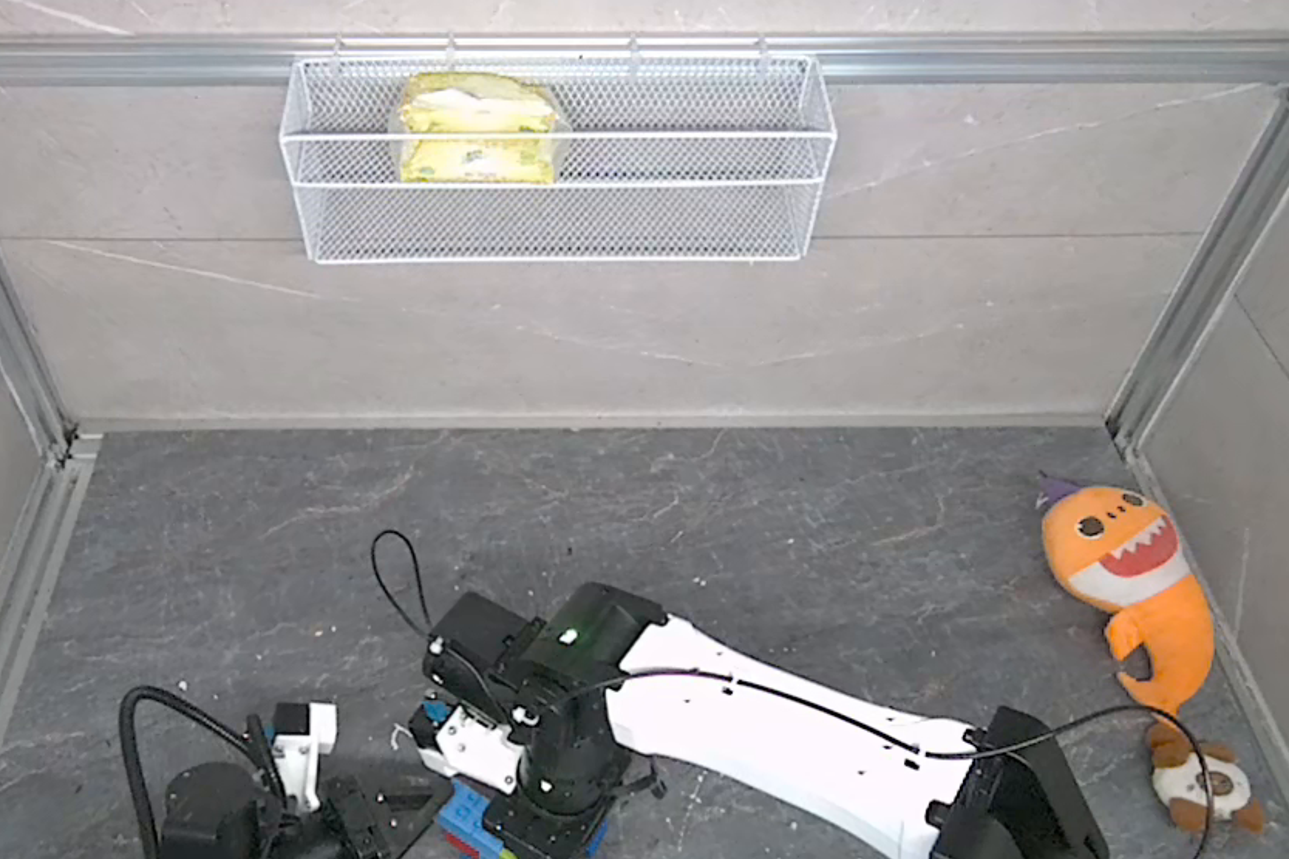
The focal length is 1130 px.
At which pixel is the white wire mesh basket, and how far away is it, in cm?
(385, 159), 90.7 cm
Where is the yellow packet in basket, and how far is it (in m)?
(433, 102), 0.881 m
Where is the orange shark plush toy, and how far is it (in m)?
(1119, 550), 1.019 m
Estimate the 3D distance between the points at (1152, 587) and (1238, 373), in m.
0.240
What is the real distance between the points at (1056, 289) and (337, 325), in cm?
73.3
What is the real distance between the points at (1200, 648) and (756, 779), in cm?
64.2
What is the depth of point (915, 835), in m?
0.511
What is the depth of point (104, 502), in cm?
117.5
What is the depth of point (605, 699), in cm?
59.7
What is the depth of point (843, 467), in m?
1.205
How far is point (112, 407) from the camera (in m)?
1.252
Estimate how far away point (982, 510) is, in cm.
116.2
